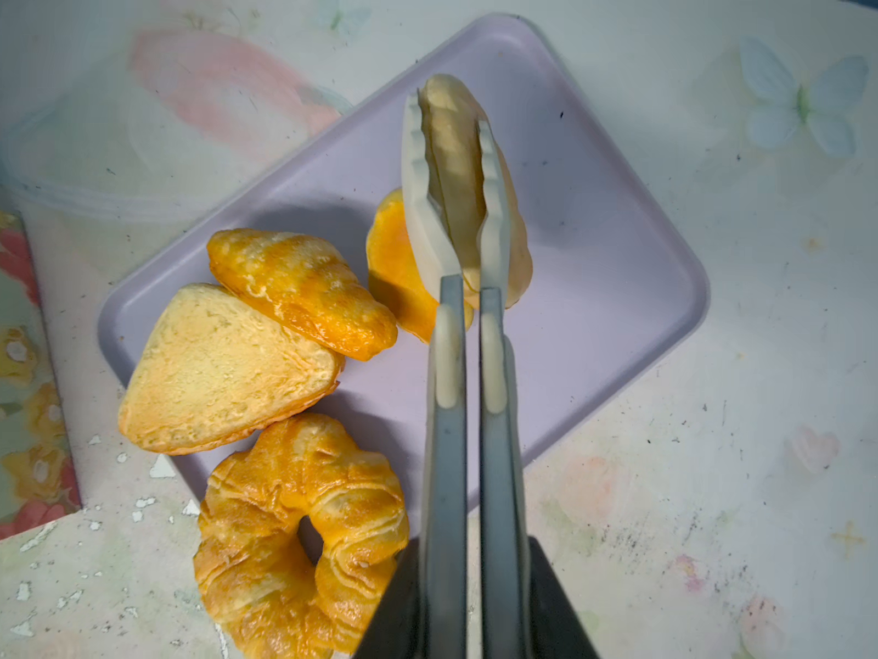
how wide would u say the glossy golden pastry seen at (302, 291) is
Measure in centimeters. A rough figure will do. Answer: 5
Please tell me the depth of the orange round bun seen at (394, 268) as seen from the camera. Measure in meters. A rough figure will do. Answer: 0.22
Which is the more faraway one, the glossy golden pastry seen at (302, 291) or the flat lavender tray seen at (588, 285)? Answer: flat lavender tray
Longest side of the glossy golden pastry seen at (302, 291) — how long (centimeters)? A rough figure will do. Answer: 13
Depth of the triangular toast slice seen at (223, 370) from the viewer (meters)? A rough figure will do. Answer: 0.22
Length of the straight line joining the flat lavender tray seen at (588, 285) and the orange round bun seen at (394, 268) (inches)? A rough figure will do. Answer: 6
